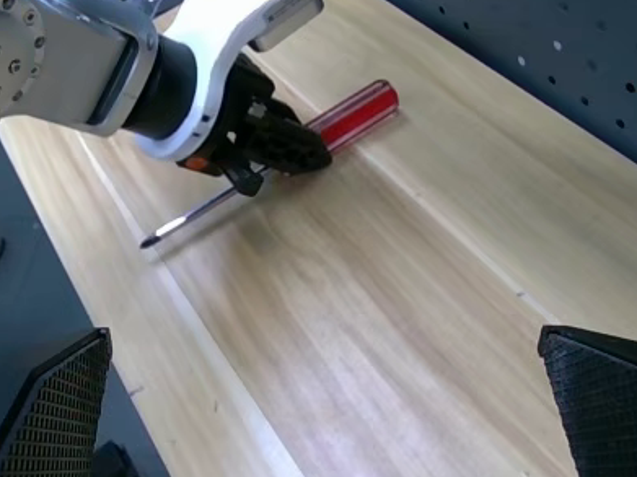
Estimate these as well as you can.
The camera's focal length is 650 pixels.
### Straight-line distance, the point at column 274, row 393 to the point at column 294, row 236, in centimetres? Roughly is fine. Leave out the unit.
11

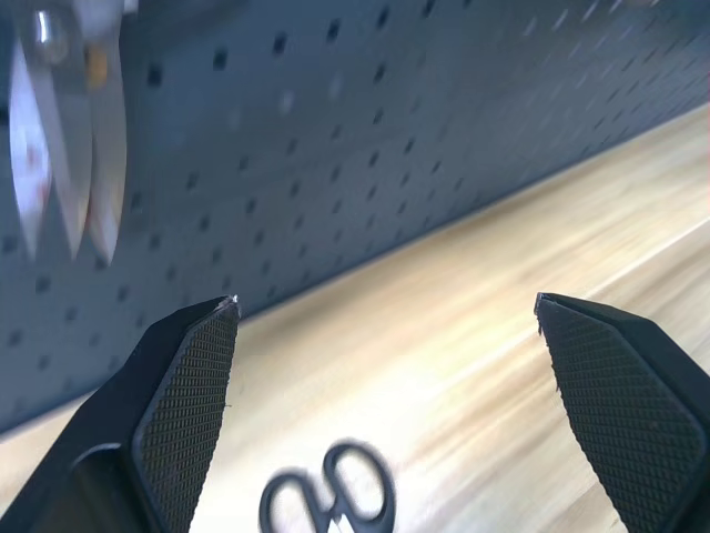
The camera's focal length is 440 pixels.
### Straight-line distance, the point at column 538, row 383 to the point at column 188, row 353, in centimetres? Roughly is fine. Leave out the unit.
23

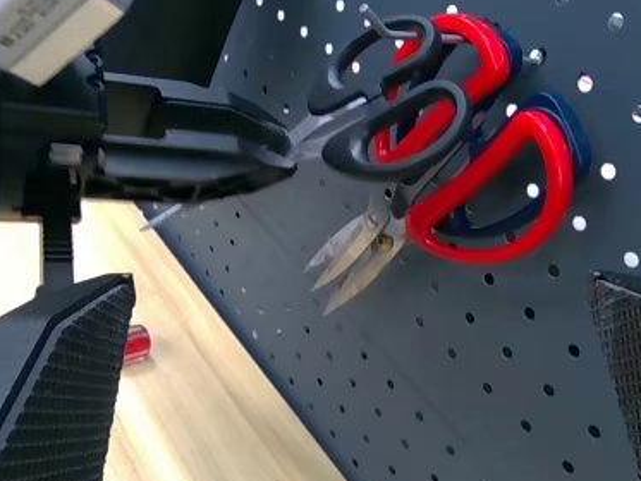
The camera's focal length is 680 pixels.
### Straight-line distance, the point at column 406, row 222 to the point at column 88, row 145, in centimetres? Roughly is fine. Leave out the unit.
15

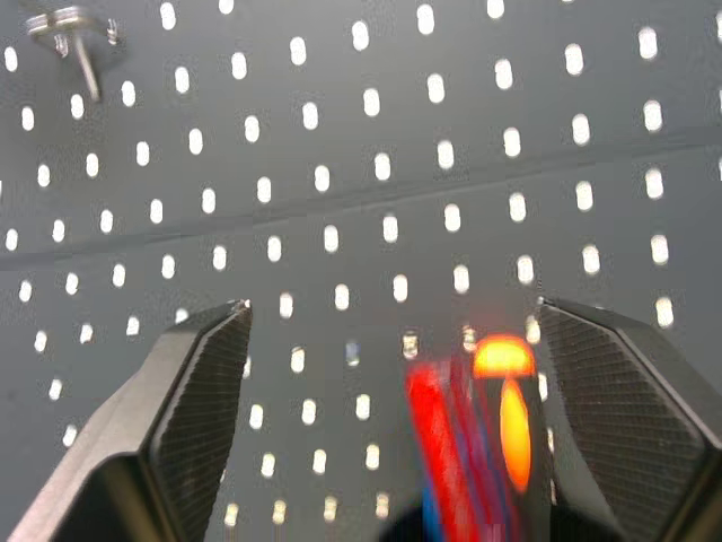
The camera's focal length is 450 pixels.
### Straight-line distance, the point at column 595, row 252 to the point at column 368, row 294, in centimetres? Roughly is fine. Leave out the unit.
9

